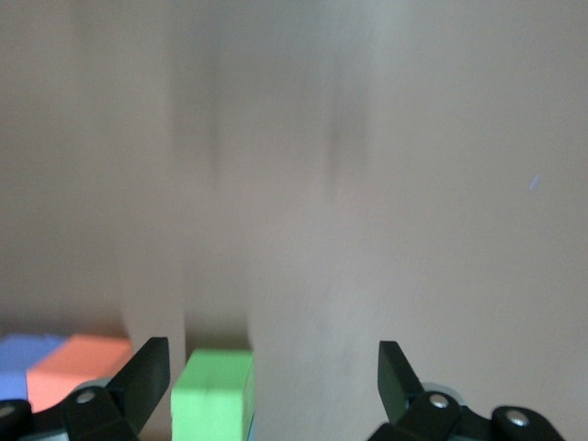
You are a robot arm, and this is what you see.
- how far forward along the gripper's axis is the blue block @ <23, 351> relative to the finger tips
Use meters. Roughly is fine.
- About 0.16 m.
- how far forward along the gripper's axis is the orange block @ <86, 357> relative to the finger tips
Use meters. Roughly is fine.
- About 0.14 m.
- how far forward along the gripper's axis is the green block @ <213, 394> relative to the finger tips
Use meters. Roughly is fine.
- About 0.10 m.
- For the fingers to point straight at the green block @ <213, 394>, how much horizontal and vertical travel is needed in meters? Roughly is fine.
- Left 0.05 m; down 0.08 m.
- Please say whether the orange block @ <86, 357> lies to the right of the robot's hand. (Y/N)
- N.
